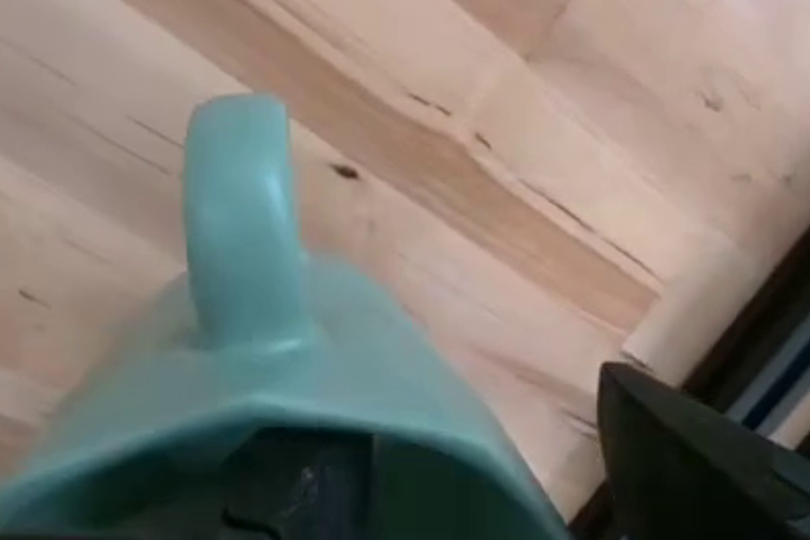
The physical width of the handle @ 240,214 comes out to 0.013 m.
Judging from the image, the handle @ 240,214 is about 0.033 m long.
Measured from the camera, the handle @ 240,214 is 0.083 m away.
